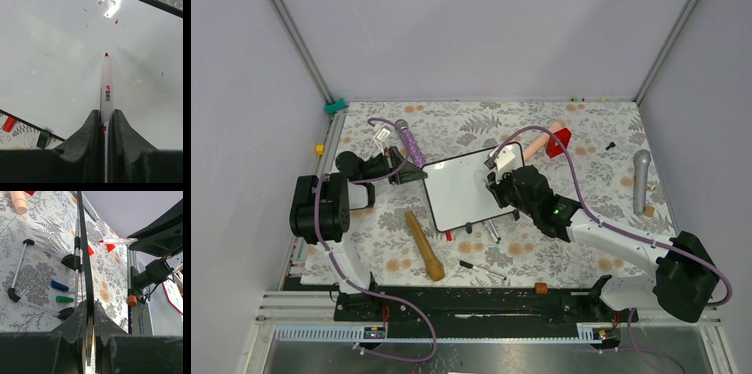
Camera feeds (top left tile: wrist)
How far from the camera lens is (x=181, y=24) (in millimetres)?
170

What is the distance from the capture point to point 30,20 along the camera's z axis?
217mm

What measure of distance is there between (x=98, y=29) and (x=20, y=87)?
0.131 m

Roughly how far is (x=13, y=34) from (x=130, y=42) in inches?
5.27

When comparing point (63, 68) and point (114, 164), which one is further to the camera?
point (63, 68)

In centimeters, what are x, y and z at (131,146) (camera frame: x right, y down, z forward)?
(1.7, 2.2, 8.1)

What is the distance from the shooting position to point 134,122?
231 millimetres

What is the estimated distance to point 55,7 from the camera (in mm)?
201

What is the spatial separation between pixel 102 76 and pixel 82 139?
8.0cm

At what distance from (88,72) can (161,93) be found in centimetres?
8.2

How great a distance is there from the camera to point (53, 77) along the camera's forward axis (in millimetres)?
241

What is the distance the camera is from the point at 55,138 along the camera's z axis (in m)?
0.287

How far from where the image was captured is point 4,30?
0.768ft

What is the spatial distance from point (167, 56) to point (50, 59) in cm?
12.8

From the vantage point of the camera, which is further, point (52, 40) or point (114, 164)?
point (52, 40)

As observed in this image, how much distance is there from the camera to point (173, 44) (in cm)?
18.0

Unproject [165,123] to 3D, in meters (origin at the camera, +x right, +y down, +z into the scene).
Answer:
(0.083, 0.036, 0.219)

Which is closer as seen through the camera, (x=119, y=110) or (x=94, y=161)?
(x=94, y=161)

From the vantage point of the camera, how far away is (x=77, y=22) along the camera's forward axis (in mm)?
201

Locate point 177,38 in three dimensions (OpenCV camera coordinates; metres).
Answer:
(0.079, -0.048, 0.176)

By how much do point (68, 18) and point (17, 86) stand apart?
0.385 feet

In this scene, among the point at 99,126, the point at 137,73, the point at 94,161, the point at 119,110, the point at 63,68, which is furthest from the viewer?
the point at 63,68

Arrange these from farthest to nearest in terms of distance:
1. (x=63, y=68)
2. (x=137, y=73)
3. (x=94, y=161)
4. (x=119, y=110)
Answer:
(x=63, y=68)
(x=137, y=73)
(x=119, y=110)
(x=94, y=161)
